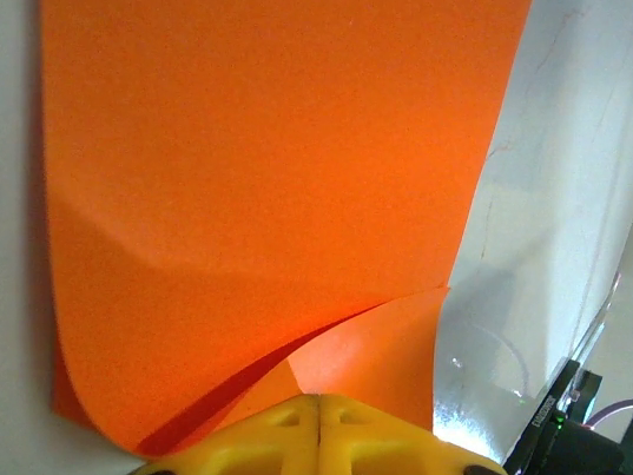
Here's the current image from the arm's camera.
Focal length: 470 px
- Work out how far the point at (x=394, y=281) is from the camera's viewpoint. (Unit: cm) Format: JSON
- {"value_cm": 10.4}
- depth from camera for the point at (x=289, y=100)
(Unit: cm) Format: JSON
- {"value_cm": 6.6}
- how far apart the point at (x=387, y=136) and the point at (x=289, y=100)
(Unit: cm) Format: JSON
- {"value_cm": 2.7}
